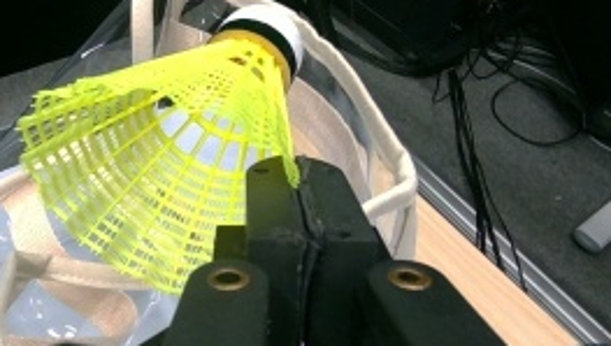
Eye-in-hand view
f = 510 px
Are the camera and the yellow shuttlecock at (x=163, y=163) separated by more than 32 cm?
[a] No [b] Yes
[a]
Could you tell me how far apart pixel (x=491, y=268) and the yellow shuttlecock at (x=163, y=163) really are?
[a] 35 cm [b] 24 cm
[a]
From pixel (x=574, y=193), how far is pixel (x=19, y=205)?
[a] 213 cm [b] 144 cm
[b]
Give the 3D distance separating pixel (x=586, y=238) and pixel (x=361, y=293).
[a] 84 cm [b] 138 cm
[b]
Could you estimate how far pixel (x=361, y=293) is from the camera?
[a] 16 cm [b] 8 cm
[b]
